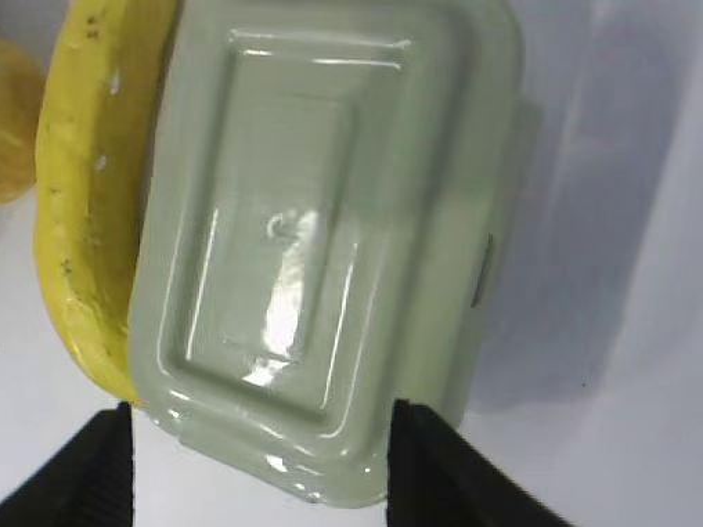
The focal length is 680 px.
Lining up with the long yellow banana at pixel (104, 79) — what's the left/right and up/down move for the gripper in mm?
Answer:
left 52 / up 46
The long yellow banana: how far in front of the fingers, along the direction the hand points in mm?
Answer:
163
